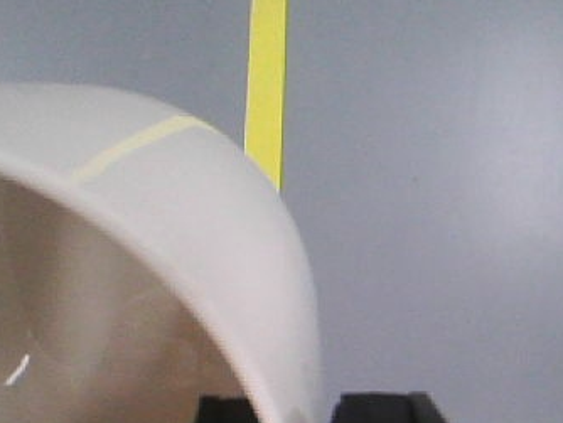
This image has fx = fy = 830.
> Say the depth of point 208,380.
Its depth is about 17.2 centimetres.
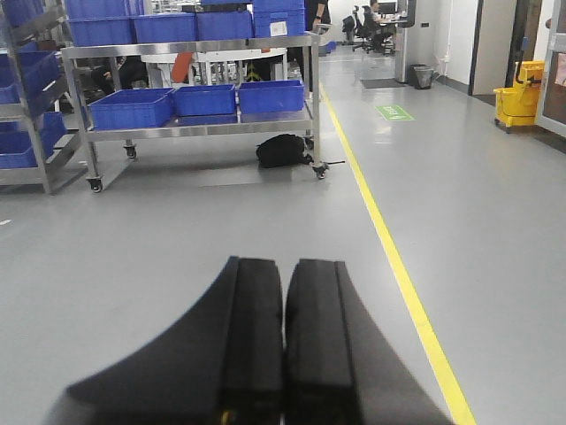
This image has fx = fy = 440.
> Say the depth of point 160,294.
Its depth is about 170.9 centimetres.
